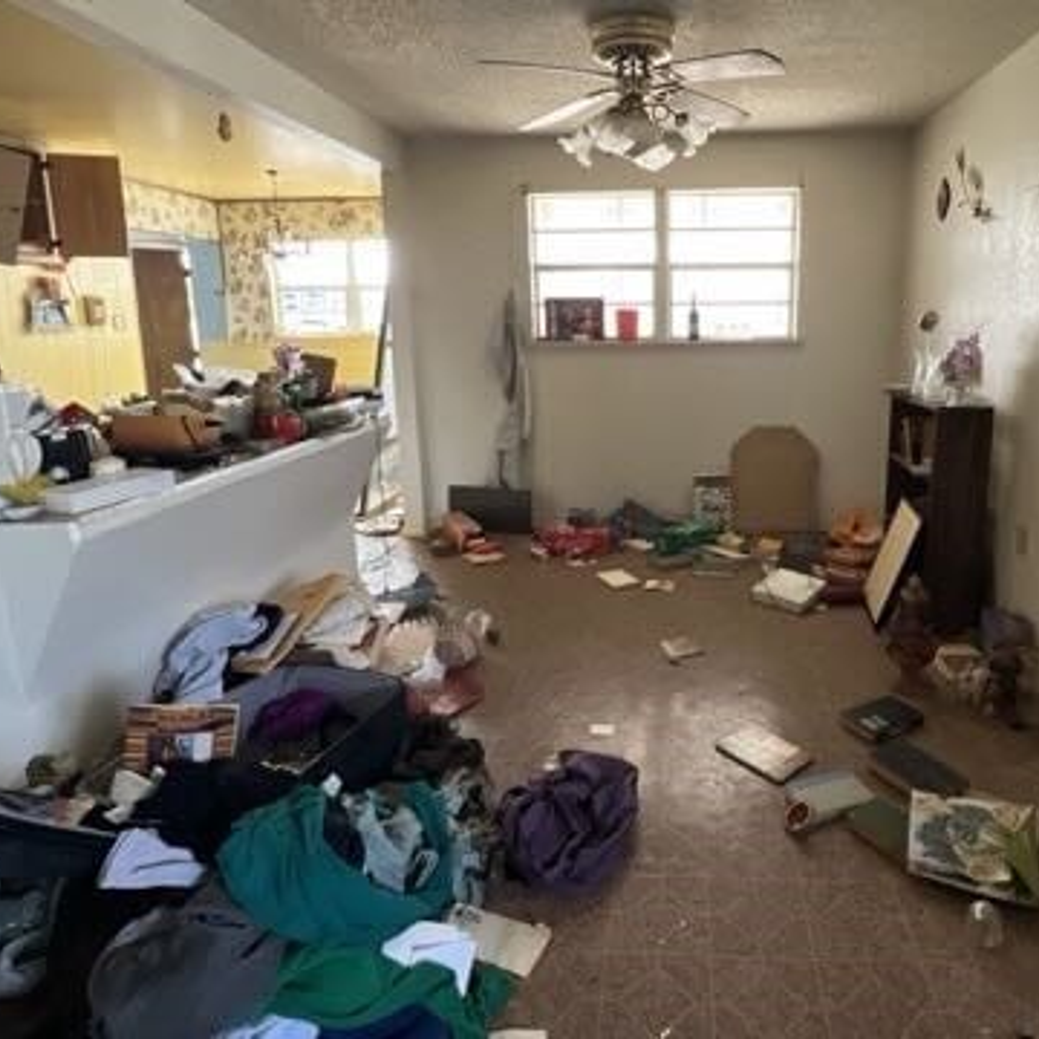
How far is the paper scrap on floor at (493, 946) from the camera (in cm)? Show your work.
Endpoints: (450, 916), (544, 955)
Physical size ~ 23.4 cm
Apparent size = sqrt((544 - 450)**2 + (955 - 916)**2) = 102 px
Focal length ~ 850 px
Depth = focal length * physical size / apparent size = 850 * 23.4 / 102 = 195.0 cm
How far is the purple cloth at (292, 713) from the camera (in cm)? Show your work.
Endpoints: (247, 738), (334, 699)
Physical size ~ 27.0 cm
Apparent size = sqrt((334 - 247)**2 + (738 - 699)**2) = 95 px
Depth = focal length * physical size / apparent size = 850 * 27.0 / 95 = 241.6 cm
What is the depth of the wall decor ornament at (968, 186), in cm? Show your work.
Endpoints: (965, 150), (965, 216)
Physical size ~ 30.2 cm
Apparent size = 216 - 150 = 66 px
Depth = focal length * physical size / apparent size = 850 * 30.2 / 66 = 388.9 cm
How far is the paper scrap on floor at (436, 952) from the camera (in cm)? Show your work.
Endpoints: (382, 944), (469, 986)
Physical size ~ 20.2 cm
Apparent size = sqrt((469 - 382)**2 + (986 - 944)**2) = 97 px
Depth = focal length * physical size / apparent size = 850 * 20.2 / 97 = 177.0 cm
